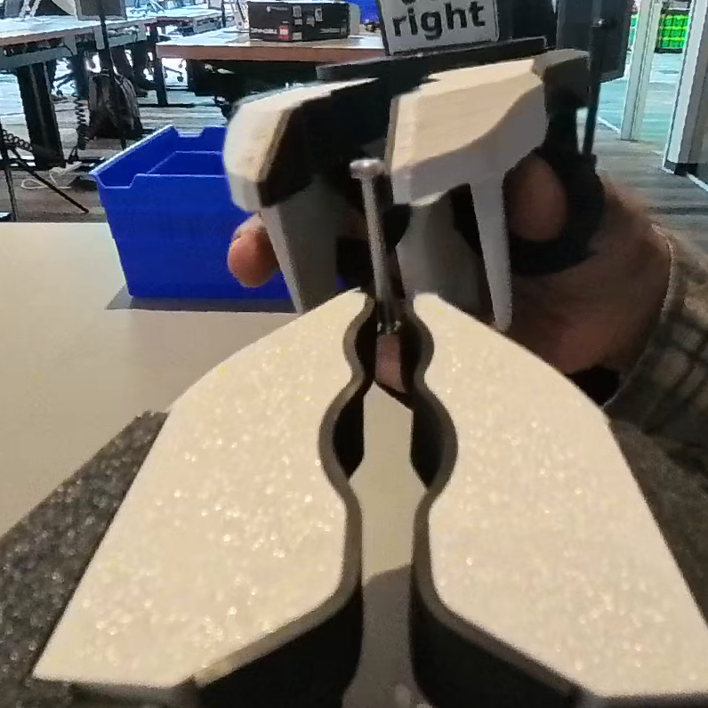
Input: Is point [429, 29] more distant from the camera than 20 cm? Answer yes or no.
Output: Yes.
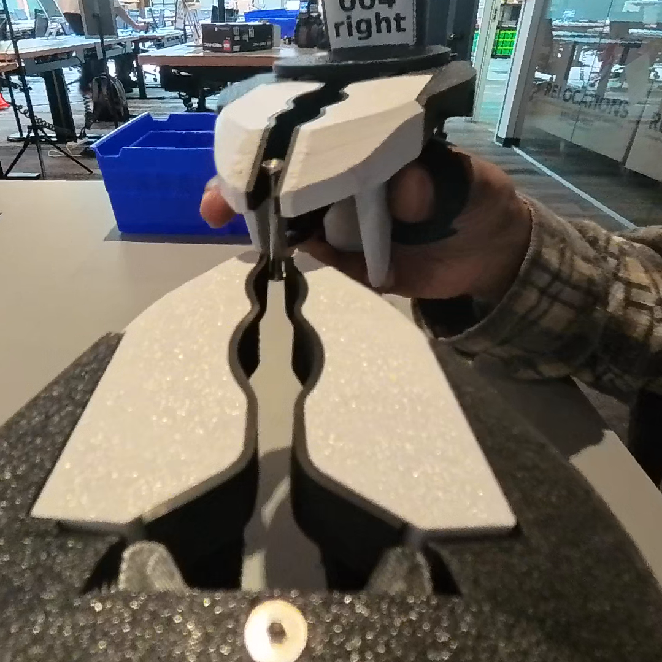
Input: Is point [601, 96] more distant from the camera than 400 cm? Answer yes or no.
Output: No.
